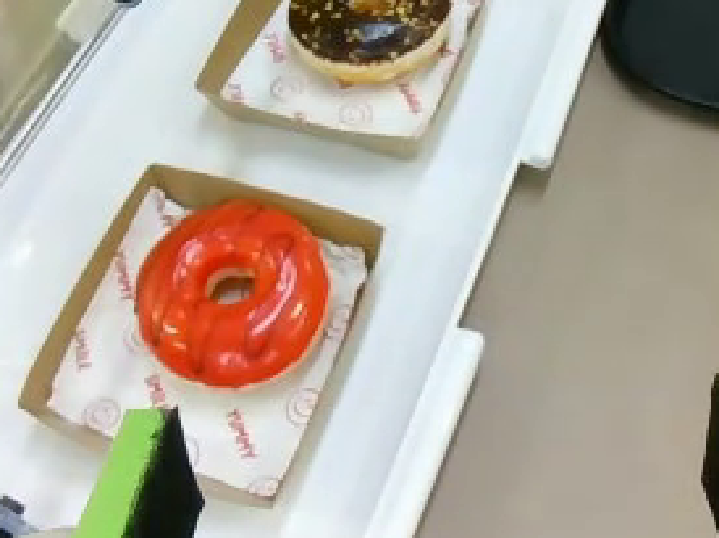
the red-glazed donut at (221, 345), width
The real width of the red-glazed donut at (221, 345) is roughly 8.9 centimetres.

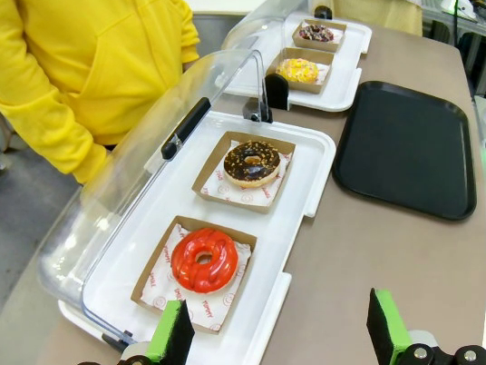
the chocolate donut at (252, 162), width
The real width of the chocolate donut at (252, 162) is roughly 9.0 centimetres.

